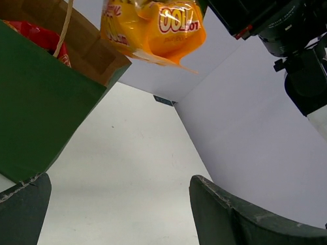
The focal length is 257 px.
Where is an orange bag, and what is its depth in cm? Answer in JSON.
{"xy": [153, 23], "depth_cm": 21.2}
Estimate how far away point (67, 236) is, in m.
0.463
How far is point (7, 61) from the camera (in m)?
0.293
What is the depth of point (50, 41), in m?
0.364
